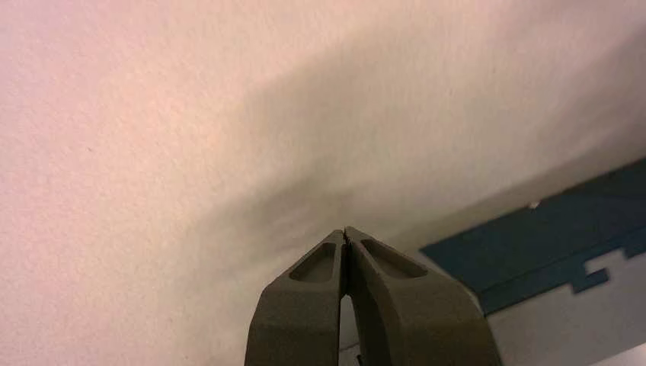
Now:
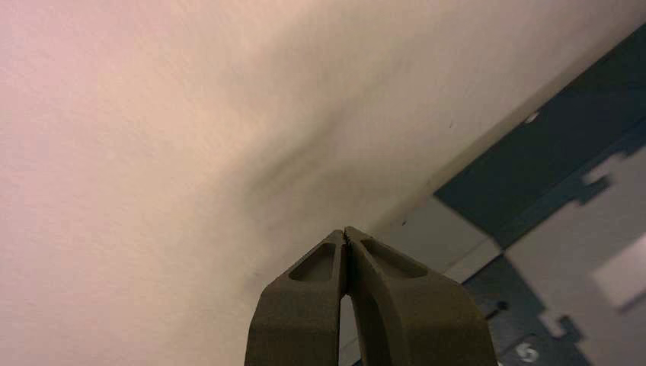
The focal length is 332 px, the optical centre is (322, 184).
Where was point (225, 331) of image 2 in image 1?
out of view
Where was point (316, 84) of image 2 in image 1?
hidden
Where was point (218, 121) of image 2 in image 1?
hidden
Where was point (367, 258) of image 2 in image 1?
on the gripper
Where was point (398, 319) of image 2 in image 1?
on the gripper
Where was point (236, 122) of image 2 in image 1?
hidden
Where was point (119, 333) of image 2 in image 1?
out of view
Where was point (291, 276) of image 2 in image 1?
on the gripper
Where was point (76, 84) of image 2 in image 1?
[179, 286]
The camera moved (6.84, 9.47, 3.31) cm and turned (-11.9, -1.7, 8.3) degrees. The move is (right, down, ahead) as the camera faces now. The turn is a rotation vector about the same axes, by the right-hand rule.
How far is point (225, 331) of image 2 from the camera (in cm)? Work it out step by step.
Match in image 1: out of view, so can't triangulate
Estimated depth ≈ 24.6 cm
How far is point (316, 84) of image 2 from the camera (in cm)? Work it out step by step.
Match in image 1: hidden, so can't triangulate
Estimated depth ≈ 20.5 cm
